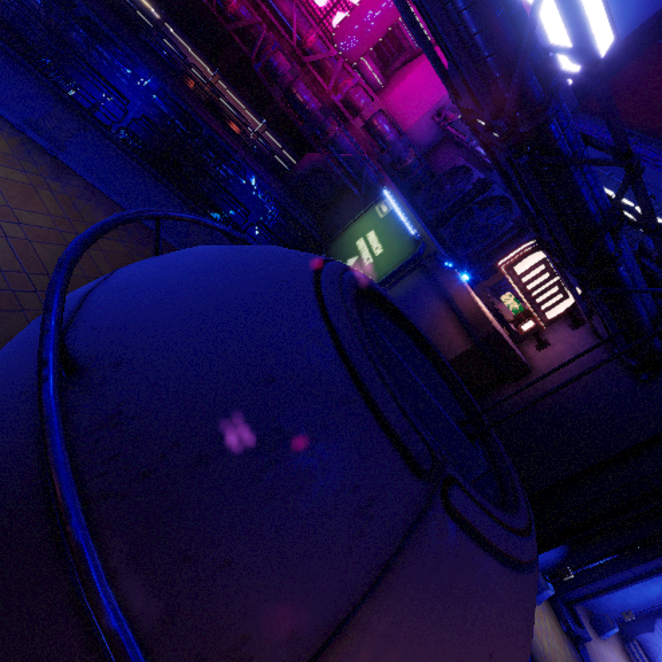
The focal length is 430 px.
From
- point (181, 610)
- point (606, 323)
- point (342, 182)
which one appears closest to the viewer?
point (181, 610)

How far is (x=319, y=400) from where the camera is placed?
3367 millimetres

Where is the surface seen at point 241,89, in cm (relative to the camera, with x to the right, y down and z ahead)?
(-741, -1984, 3538)

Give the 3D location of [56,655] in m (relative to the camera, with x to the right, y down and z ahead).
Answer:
(-1.75, 2.08, 2.60)

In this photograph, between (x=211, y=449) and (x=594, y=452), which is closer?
(x=211, y=449)

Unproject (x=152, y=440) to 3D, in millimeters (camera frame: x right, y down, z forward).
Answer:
(-1283, 783, 2982)

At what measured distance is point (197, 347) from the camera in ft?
11.3

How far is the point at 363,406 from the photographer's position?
3.46m

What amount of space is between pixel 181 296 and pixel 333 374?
1.61m

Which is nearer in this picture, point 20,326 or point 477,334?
point 20,326

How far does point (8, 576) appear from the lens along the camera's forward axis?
277 cm

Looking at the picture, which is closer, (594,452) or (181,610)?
(181,610)

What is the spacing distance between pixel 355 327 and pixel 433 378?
2437mm

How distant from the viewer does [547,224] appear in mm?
12202

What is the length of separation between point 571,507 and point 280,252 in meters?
15.1

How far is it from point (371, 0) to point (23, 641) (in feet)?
129

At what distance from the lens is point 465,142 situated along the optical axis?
28272mm

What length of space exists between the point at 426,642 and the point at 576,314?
18.4 meters

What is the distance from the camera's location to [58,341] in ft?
9.71

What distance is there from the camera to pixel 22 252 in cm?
815

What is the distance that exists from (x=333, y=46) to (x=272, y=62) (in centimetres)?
702

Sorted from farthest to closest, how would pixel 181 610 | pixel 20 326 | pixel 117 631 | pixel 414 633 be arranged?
pixel 20 326, pixel 414 633, pixel 181 610, pixel 117 631

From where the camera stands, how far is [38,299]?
306 inches
